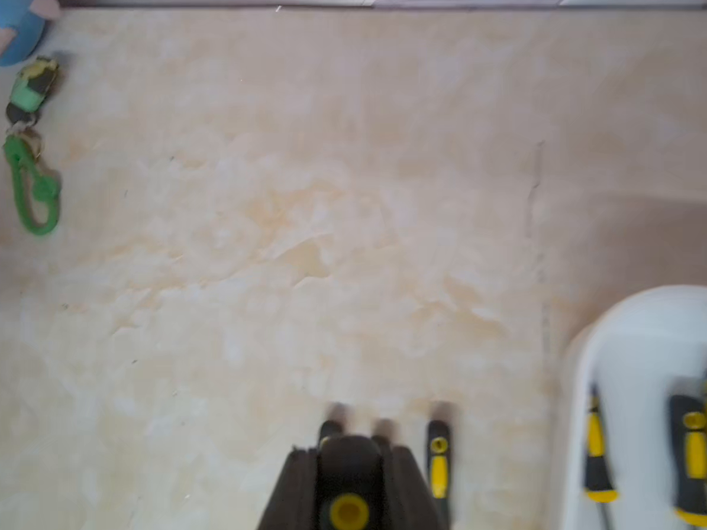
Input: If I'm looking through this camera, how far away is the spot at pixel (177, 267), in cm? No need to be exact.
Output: 31 cm
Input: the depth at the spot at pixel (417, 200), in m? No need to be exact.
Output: 0.29 m
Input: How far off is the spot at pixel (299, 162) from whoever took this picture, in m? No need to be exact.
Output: 0.31 m
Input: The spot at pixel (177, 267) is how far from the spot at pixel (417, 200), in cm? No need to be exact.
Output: 19 cm
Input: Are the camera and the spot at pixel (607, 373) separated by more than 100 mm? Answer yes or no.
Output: yes
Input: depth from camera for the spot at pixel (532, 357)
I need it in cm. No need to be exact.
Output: 26 cm
